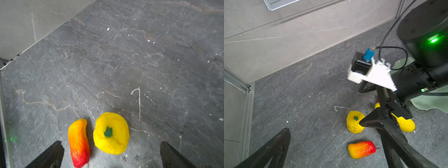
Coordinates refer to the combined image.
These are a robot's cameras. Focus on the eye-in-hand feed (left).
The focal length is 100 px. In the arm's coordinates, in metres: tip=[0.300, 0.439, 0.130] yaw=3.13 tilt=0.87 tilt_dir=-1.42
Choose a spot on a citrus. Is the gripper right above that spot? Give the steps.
Citrus: pixel (112, 132)
Going straight down, the gripper lands at: (119, 140)
Offset right in the image ≈ -0.011 m
Offset up in the image ≈ 0.010 m
Image right, in the arm's axes = (cos(yaw), sin(yaw)) = (cos(3.13), sin(3.13)) = (-1.000, 0.012)
Image up, in the arm's axes = (-sin(yaw), cos(yaw)) = (-0.012, -1.000)
Move = offset right · image right + offset up · image up = -0.011 · (-1.000, 0.012) + 0.010 · (-0.012, -1.000) = (0.011, -0.010) m
New position = tip + move = (0.300, 0.439) + (0.011, -0.010) = (0.311, 0.429) m
Distance to move = √(0.011² + (-0.010)²) = 0.015 m
Lined up (within 0.02 m)? 0.015 < 0.02, so yes
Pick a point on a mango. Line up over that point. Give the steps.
Mango: pixel (79, 142)
Going straight down, the gripper lands at: (119, 140)
Offset right in the image ≈ -0.079 m
Offset up in the image ≈ -0.007 m
Image right, in the arm's axes = (cos(yaw), sin(yaw)) = (cos(3.13), sin(3.13)) = (-1.000, 0.012)
Image up, in the arm's axes = (-sin(yaw), cos(yaw)) = (-0.012, -1.000)
Move = offset right · image right + offset up · image up = -0.079 · (-1.000, 0.012) + (-0.007) · (-0.012, -1.000) = (0.079, 0.006) m
New position = tip + move = (0.300, 0.439) + (0.079, 0.006) = (0.379, 0.445) m
Distance to move = √(0.079² + 0.006²) = 0.079 m
Lined up before the move (within 0.02 m)? 0.079 ≥ 0.02, so no
